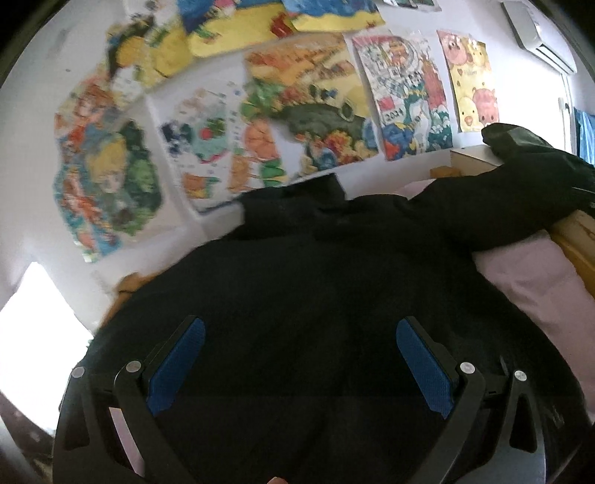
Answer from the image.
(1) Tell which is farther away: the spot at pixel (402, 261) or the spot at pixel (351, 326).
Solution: The spot at pixel (402, 261)
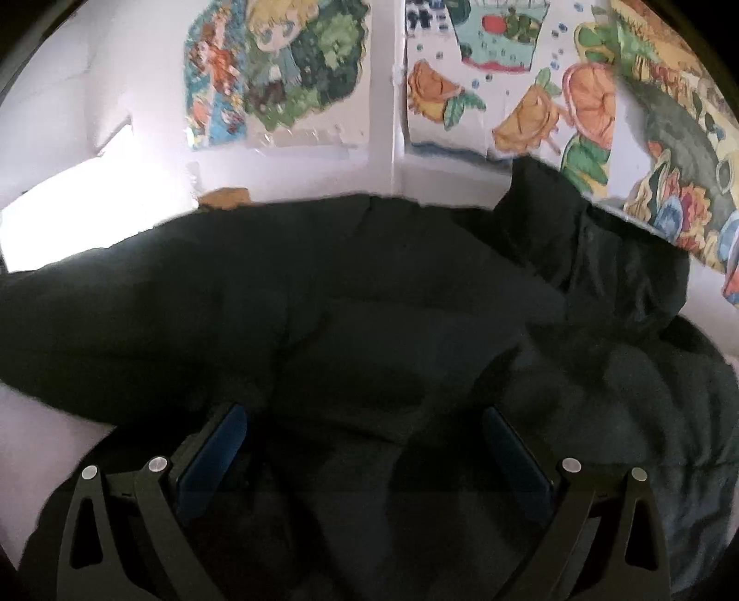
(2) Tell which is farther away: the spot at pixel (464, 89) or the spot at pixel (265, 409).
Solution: The spot at pixel (464, 89)
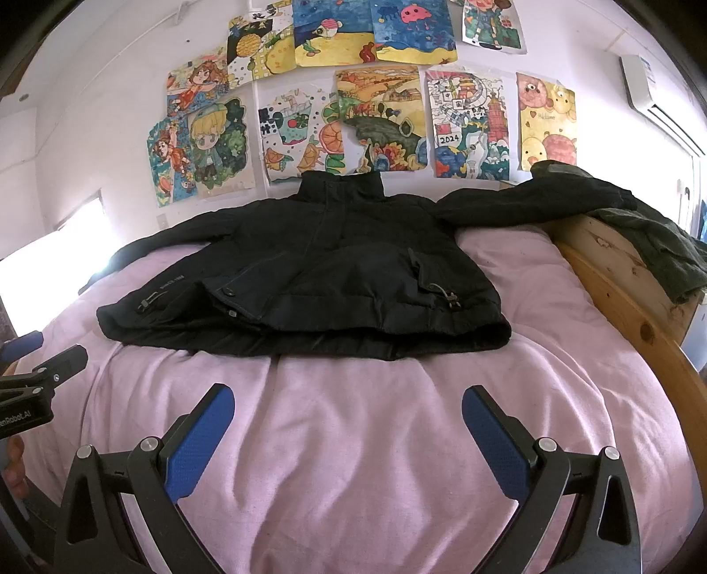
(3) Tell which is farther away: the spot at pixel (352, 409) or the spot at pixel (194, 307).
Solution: The spot at pixel (194, 307)
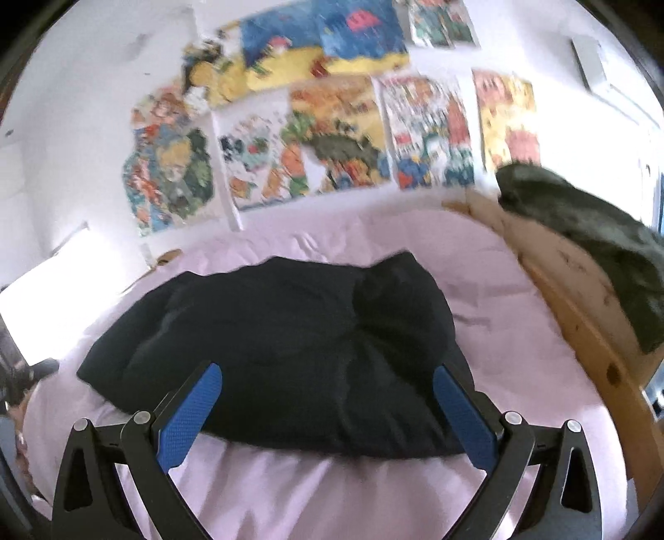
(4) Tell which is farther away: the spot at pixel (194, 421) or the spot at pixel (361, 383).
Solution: The spot at pixel (361, 383)
